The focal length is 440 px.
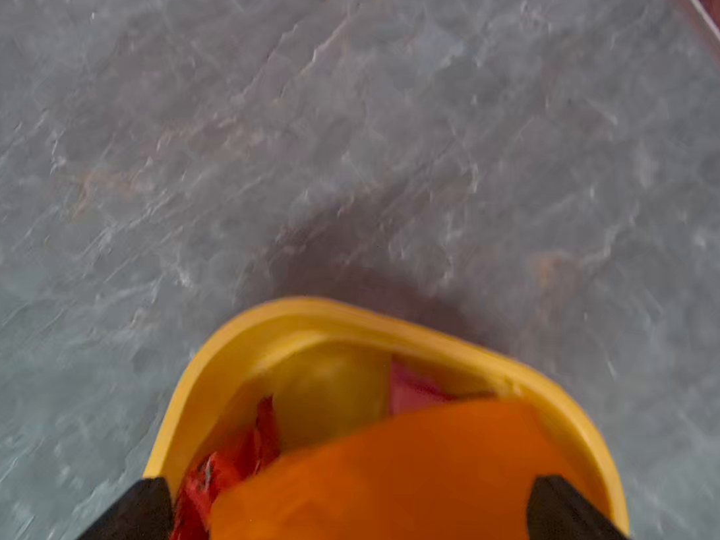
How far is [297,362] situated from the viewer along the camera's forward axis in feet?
0.719

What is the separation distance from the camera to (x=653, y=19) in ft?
0.876

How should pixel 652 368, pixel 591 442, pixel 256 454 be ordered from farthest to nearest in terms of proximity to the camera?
pixel 652 368, pixel 256 454, pixel 591 442

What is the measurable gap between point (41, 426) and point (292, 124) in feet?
0.663

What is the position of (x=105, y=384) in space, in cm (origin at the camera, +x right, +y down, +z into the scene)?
(-13.4, 5.6, 22.9)

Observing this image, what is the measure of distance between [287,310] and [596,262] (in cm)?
16.8

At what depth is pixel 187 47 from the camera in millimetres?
267

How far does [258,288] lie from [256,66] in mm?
127

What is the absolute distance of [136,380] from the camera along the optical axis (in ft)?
0.754

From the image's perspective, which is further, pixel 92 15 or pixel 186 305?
pixel 92 15

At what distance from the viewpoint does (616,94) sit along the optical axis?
0.258 metres

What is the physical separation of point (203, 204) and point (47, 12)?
167 millimetres

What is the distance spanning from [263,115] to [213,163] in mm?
40

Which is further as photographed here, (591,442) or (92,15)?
(92,15)

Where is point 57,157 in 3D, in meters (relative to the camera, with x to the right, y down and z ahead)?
(-0.180, -0.062, 0.254)

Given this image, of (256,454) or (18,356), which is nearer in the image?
(256,454)

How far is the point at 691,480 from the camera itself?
0.723ft

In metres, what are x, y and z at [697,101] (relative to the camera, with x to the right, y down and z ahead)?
(0.191, -0.090, 0.257)

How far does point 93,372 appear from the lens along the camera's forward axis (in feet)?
0.757

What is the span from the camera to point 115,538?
0.077 metres

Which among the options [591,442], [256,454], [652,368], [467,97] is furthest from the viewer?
[467,97]

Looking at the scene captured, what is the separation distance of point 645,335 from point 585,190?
76mm

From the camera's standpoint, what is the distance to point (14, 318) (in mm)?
236
